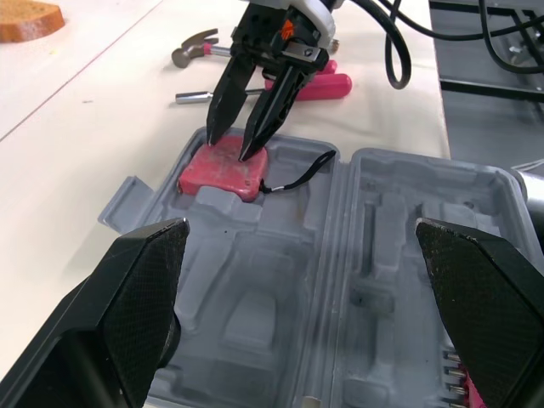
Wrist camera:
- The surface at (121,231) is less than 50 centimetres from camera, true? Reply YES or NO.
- YES
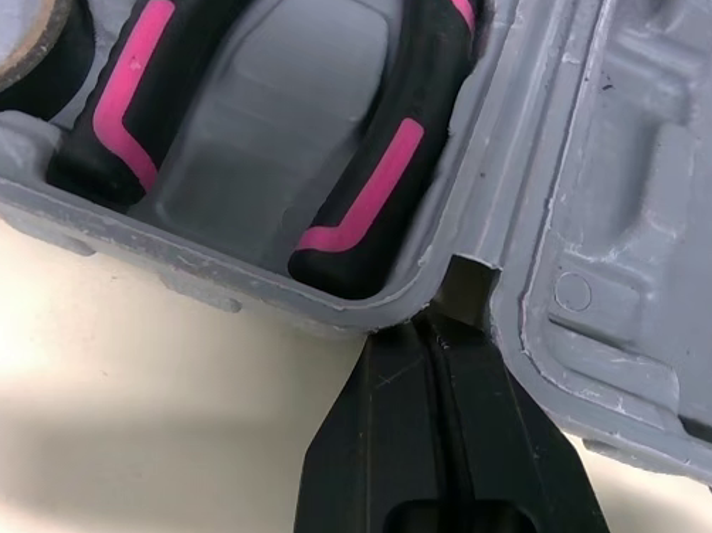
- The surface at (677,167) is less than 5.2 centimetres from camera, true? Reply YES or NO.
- NO
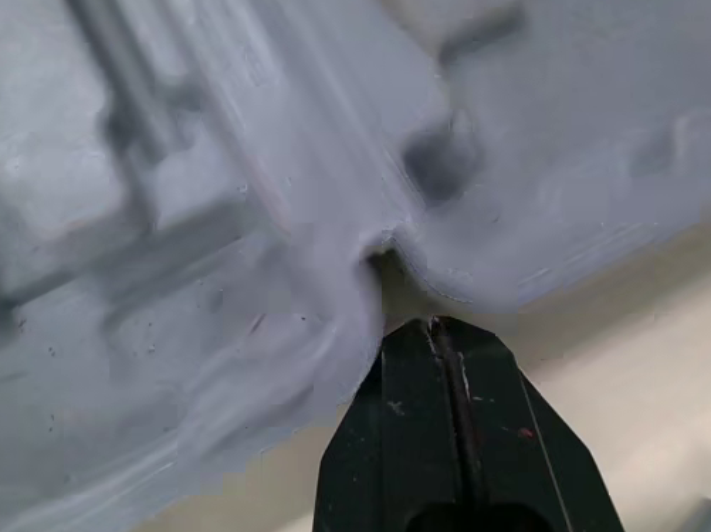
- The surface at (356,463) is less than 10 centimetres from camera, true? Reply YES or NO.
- YES
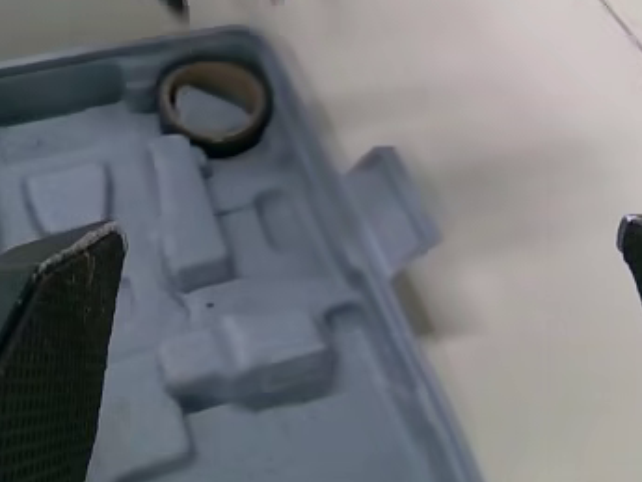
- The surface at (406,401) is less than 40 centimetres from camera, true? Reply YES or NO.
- YES
